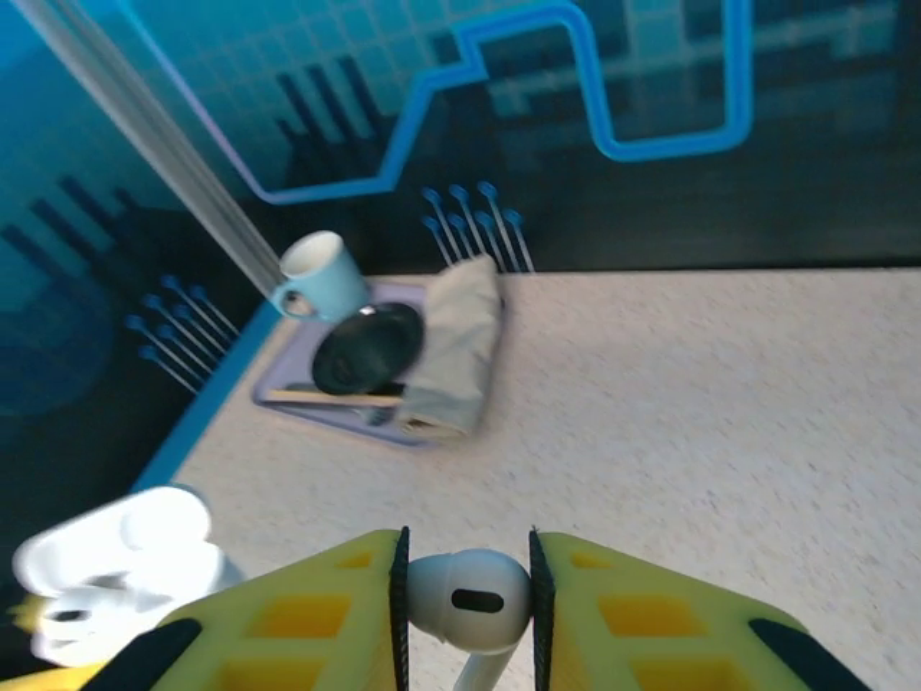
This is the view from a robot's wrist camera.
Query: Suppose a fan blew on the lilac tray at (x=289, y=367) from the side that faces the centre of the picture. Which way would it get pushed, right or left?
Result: left
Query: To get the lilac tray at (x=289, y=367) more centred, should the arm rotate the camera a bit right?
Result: no
